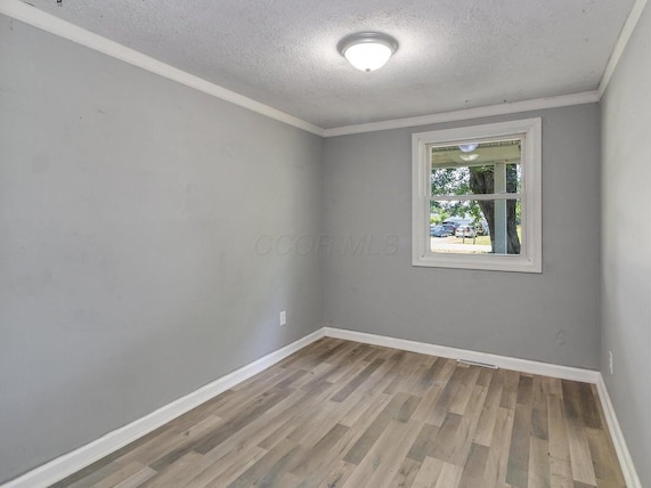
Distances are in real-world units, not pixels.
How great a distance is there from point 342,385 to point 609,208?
231cm

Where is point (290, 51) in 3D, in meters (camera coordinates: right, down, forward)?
(-0.21, -1.14, 2.16)

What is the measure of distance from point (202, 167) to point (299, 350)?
205cm

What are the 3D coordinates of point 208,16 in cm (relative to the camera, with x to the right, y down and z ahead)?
(-58, -112, 180)

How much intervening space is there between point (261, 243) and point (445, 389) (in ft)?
6.30

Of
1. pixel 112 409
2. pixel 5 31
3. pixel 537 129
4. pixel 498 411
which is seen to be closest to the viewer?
pixel 5 31

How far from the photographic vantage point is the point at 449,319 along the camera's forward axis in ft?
11.4

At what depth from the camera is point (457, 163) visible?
3.54 metres

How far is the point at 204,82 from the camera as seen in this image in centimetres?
260

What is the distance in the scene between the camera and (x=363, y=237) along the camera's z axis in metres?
3.89

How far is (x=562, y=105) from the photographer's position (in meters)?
2.95

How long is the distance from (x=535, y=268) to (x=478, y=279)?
47 cm

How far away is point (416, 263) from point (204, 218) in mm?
2062

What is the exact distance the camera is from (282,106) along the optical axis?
321cm

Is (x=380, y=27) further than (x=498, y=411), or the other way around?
(x=498, y=411)

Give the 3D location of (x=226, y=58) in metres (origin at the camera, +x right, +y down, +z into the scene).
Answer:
(-0.62, -1.15, 2.26)

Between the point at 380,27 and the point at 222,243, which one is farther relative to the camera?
the point at 222,243

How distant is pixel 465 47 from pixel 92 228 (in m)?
2.35

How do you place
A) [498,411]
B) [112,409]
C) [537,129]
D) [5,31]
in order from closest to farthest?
[5,31], [112,409], [498,411], [537,129]

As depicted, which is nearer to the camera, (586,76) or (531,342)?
(586,76)

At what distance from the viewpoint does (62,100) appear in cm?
186

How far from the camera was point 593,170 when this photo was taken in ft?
9.43

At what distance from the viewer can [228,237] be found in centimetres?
287
